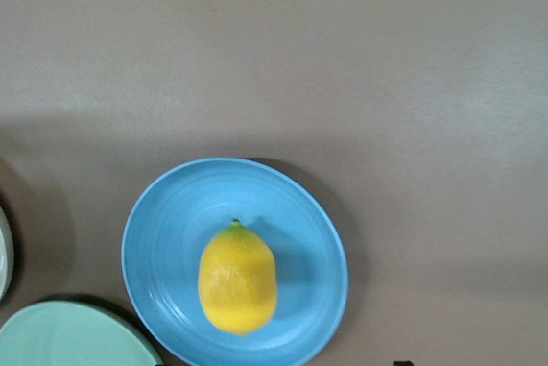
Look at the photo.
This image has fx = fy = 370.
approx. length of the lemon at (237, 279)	8.9 cm
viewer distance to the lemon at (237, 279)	27.2 cm
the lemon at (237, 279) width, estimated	5.9 cm
